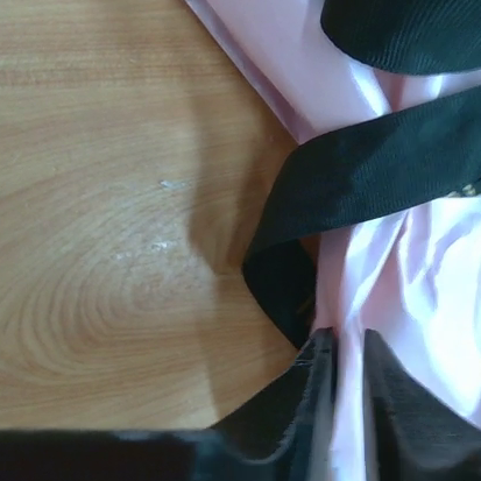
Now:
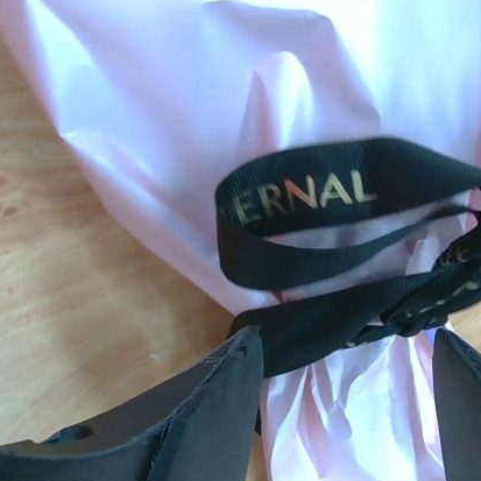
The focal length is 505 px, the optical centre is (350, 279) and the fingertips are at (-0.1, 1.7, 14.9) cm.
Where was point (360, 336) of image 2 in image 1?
out of view
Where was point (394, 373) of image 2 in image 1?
out of view
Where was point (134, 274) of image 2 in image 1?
[159, 66]
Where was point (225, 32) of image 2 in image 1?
out of view
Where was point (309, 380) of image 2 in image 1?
[400, 237]
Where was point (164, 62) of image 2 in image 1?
out of view
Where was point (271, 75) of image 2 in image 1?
out of view
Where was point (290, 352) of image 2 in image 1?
[393, 190]
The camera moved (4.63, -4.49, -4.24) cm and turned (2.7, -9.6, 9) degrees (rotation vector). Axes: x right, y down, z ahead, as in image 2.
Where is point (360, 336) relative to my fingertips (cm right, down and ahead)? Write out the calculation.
Match in image 1: out of view, so can't triangulate
Estimated depth ≈ 16.4 cm
Right of the camera = (x - centre x) * depth / focal length = (360 - 350) * 16.4 / 505 = 0.3 cm
Down from the camera = (y - centre y) * depth / focal length = (336 - 279) * 16.4 / 505 = 1.9 cm
Offset = (right, down, depth) - fingertips = (0.3, 1.9, 16.4) - (-0.1, 1.7, 14.9) = (0.4, 0.2, 1.5) cm
Between the fingers? maybe
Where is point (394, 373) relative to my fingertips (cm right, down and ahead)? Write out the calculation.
Match in image 1: out of view, so can't triangulate
Estimated depth ≈ 18.5 cm
Right of the camera = (x - centre x) * depth / focal length = (394 - 350) * 18.5 / 505 = 1.6 cm
Down from the camera = (y - centre y) * depth / focal length = (373 - 279) * 18.5 / 505 = 3.4 cm
Offset = (right, down, depth) - fingertips = (1.6, 3.4, 18.5) - (-0.1, 1.7, 14.9) = (1.7, 1.7, 3.6) cm
Between the fingers? no
